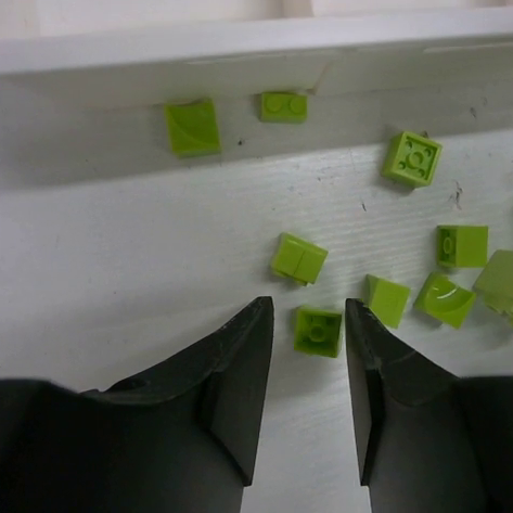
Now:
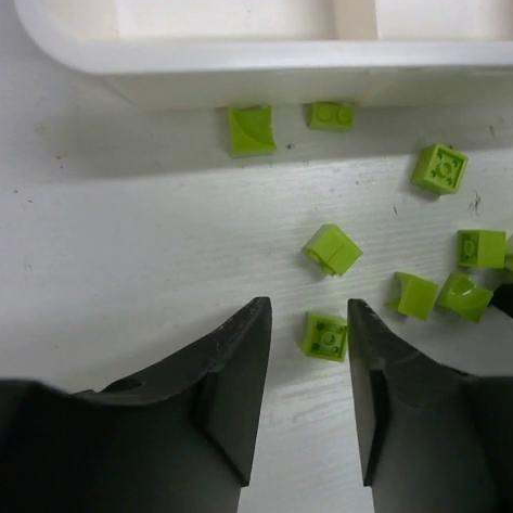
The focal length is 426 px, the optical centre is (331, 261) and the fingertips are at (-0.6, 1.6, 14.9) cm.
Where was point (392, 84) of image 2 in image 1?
[347, 66]
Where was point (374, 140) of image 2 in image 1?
[336, 130]
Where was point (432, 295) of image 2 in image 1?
[404, 300]
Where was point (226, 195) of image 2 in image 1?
[173, 200]
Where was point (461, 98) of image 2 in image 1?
[431, 78]
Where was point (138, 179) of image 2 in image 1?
[75, 187]
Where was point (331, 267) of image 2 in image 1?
[295, 276]
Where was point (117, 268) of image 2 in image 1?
[61, 282]
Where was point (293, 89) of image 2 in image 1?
[235, 79]
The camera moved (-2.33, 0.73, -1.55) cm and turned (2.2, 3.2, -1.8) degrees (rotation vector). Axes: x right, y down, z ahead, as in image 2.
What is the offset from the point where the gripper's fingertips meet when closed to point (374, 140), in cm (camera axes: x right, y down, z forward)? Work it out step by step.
In image 1: (336, 130)
Lens distortion: small
Corrected for the turn = (336, 130) rotated by (-2.2, -3.2, 1.8) degrees = (316, 147)
Parallax in x = 316 - 374 = -58 px
Pixels from centre = 316 - 331 = -15 px
Depth = (focal length × move right - pixels from centre × move ahead) / parallax = (426 × (-2.33) - (-15) × (-1.55)) / (-58) = (-992.58 - 23.25) / (-58) = -1015.83 / (-58) = 17.5 cm
Right of the camera = (x - centre x) × depth / focal length = (374 - 331) × 17.5 / 426 = 1.8 cm
Down from the camera = (y - centre y) × depth / focal length = (140 - 261) × 17.5 / 426 = -5.0 cm
From the fingertips = (right, down, depth) - fingertips = (1.8, -5.0, 17.5) - (-0.6, 1.6, 14.9) = (2.4, -6.6, 2.6) cm
Between the fingers? no
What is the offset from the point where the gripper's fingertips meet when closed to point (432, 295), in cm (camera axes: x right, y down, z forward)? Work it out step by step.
In image 1: (404, 300)
Lens distortion: small
Corrected for the turn = (404, 300) rotated by (-2.2, -3.2, 1.8) degrees = (378, 318)
Parallax in x = 378 - 432 = -54 px
Pixels from centre = 378 - 331 = 47 px
Depth = (focal length × move right - pixels from centre × move ahead) / parallax = (426 × (-2.33) - 47 × (-1.55)) / (-54) = (-992.58 - (-72.85)) / (-54) = -919.73 / (-54) = 17.0 cm
Right of the camera = (x - centre x) × depth / focal length = (432 - 331) × 17.0 / 426 = 4.0 cm
Down from the camera = (y - centre y) × depth / focal length = (295 - 261) × 17.0 / 426 = 1.4 cm
From the fingertips = (right, down, depth) - fingertips = (4.0, 1.4, 17.0) - (-0.6, 1.6, 14.9) = (4.6, -0.2, 2.1) cm
Between the fingers? maybe
